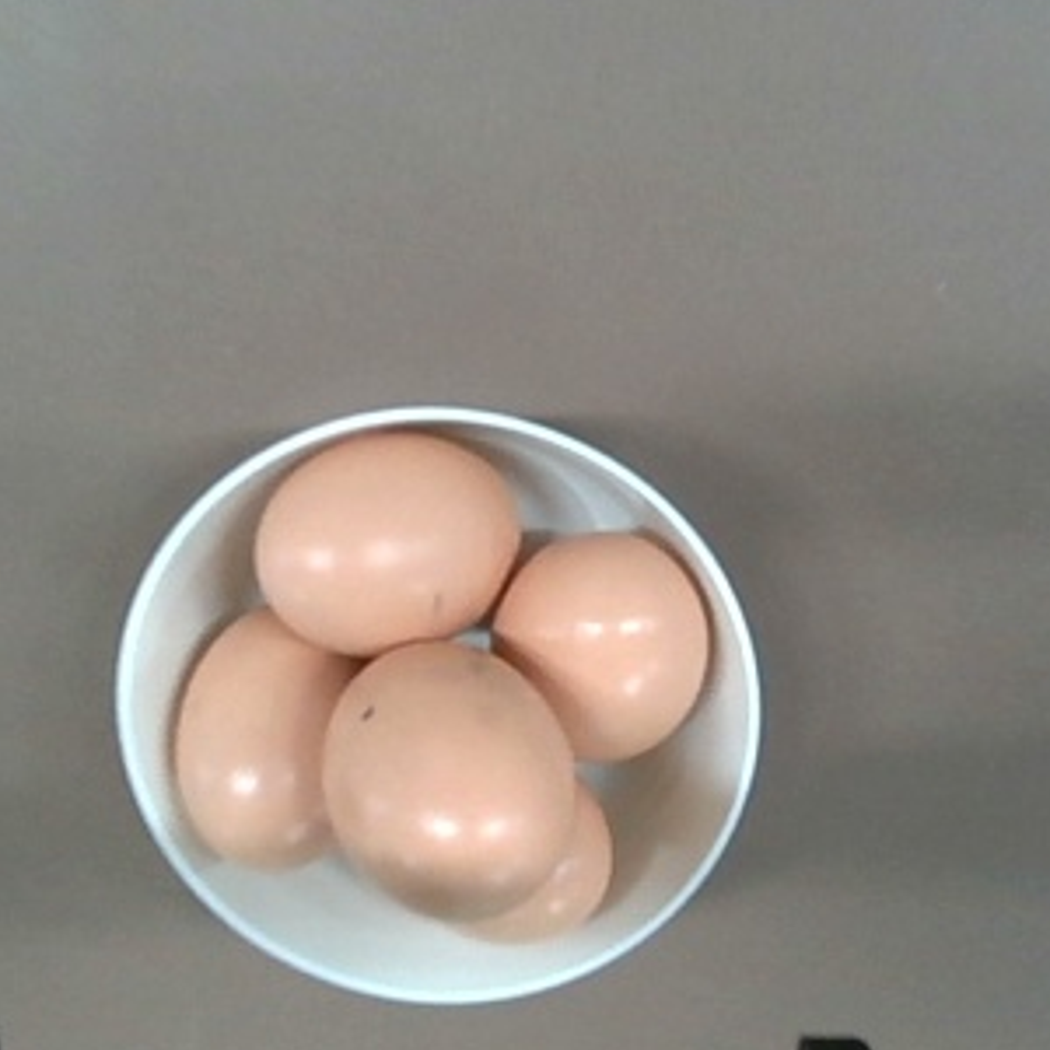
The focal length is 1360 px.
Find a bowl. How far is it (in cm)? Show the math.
Location: (439, 953)
Opposite edges: (149, 560), (725, 848)
Apparent size = sqrt((725 - 149)^2 + (848 - 560)^2) = 644 px
Real size: about 12.0 cm
Depth = focal length * real size / apparent size = 1360 * 12.0 / 644 = 25.3 cm
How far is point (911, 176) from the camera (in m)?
0.27
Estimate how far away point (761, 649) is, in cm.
29.4
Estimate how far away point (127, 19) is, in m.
0.26
